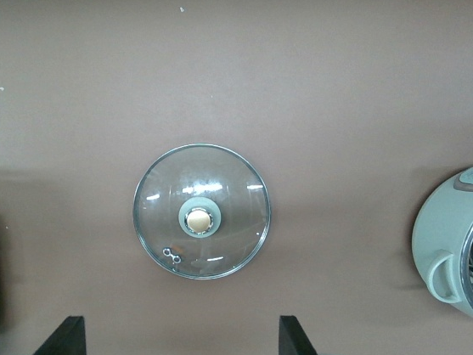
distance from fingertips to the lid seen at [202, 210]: 38.7 centimeters
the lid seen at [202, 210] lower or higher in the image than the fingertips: higher
